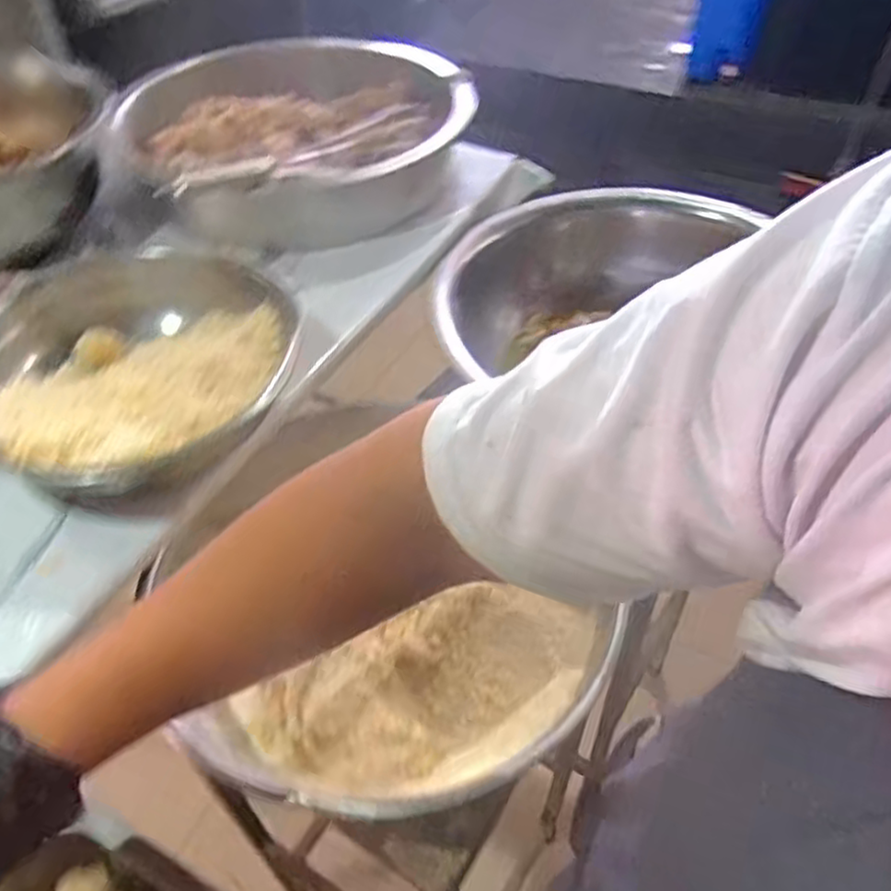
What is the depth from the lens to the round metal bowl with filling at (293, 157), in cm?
78.1
